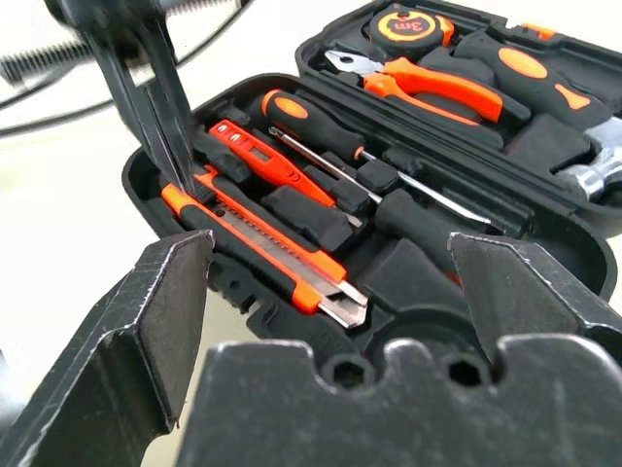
1. Can you see whether the surface at x=433, y=68 or the surface at x=320, y=306 is farther from the camera?
The surface at x=433, y=68.
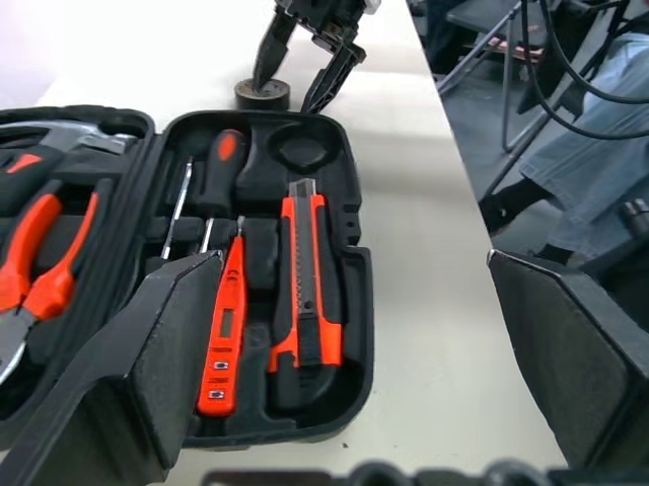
2. Can you see whether the surface at x=240, y=281 or the surface at x=629, y=322 is farther from the camera?
The surface at x=240, y=281.
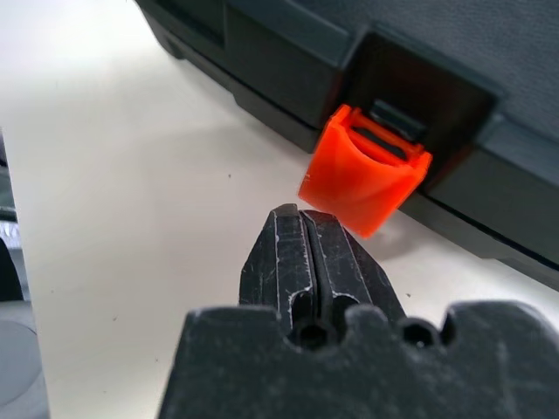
3. Can you see whether the surface at x=171, y=269 or the surface at x=478, y=194 is farther from the camera?
The surface at x=171, y=269.
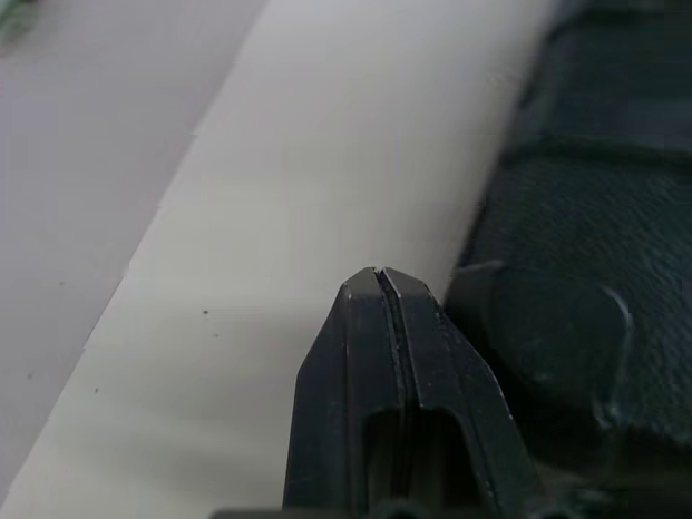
4. Can you see whether the surface at x=539, y=325 or the surface at x=206, y=148 is farther from the camera?
The surface at x=206, y=148.
